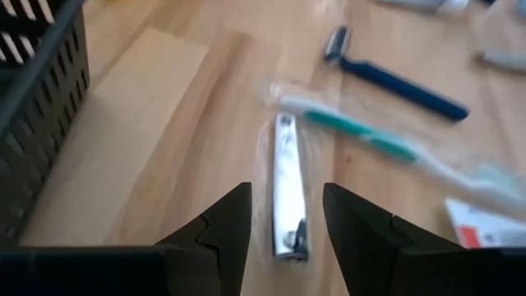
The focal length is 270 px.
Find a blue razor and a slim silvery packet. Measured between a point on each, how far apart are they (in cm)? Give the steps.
Blue razor: pixel (399, 78), depth ≈ 19.5 cm
Slim silvery packet: pixel (288, 185), depth ≈ 13.3 cm
Difference in the image plane ≈ 11.2 cm
Depth difference = 19.5 - 13.3 = 6.2 cm
Straight-line distance = √(difference in the image plane² + depth difference²) = √(11.2² + 6.2²) = 12.8 cm
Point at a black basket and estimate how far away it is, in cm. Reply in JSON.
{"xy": [37, 99], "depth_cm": 8.8}
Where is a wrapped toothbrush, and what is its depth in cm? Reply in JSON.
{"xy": [386, 148], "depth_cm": 16.5}
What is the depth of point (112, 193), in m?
0.12
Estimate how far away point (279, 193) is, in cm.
13.0
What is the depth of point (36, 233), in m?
0.10
